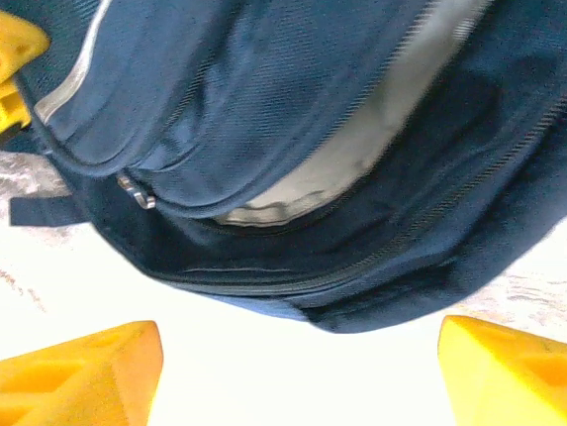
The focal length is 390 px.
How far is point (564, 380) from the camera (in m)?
0.07
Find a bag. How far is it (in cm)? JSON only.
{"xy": [377, 119], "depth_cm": 16.2}
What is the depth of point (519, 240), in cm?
13.3
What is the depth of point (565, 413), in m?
0.05
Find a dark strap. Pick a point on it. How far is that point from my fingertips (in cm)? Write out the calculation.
Where the fingertips would meet: pixel (300, 338), depth ≈ 9.3 cm
Dark strap: pixel (28, 211), depth ≈ 32.7 cm
Ahead = object depth − fingertip depth = 32.7 − 9.3 = 23.4 cm
Right of the fingertips ≈ -23.0 cm
Down from the fingertips ≈ -1.8 cm
Straight-line distance = √(ahead² + right² + down²) = √(23.4² + (-23.0)² + (-1.8)²) = 32.9 cm
